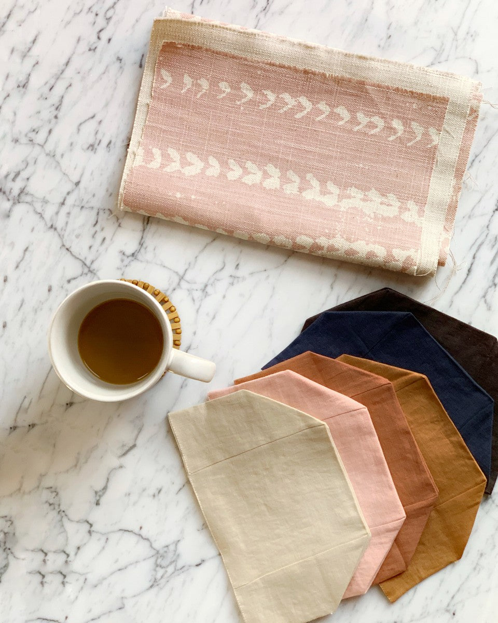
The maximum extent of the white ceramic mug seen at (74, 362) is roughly 11.8 cm.
